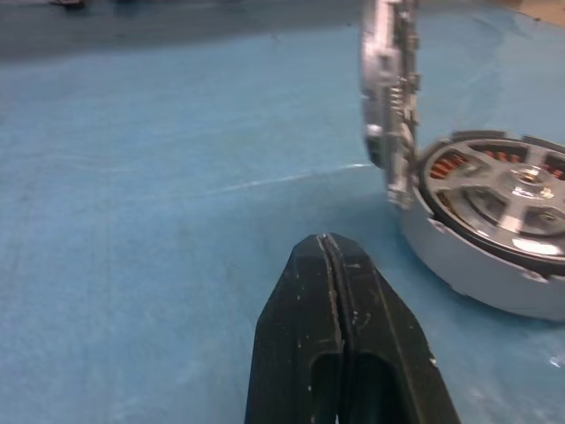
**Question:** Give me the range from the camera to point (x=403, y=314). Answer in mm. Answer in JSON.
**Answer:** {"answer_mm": 69}

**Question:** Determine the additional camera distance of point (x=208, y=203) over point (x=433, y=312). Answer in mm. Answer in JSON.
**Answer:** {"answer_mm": 48}

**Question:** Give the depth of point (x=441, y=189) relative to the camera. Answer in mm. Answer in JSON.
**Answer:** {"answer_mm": 146}

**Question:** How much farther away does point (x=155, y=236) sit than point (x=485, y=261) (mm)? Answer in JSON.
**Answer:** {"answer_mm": 38}

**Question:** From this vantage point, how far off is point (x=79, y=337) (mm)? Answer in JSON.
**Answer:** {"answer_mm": 128}

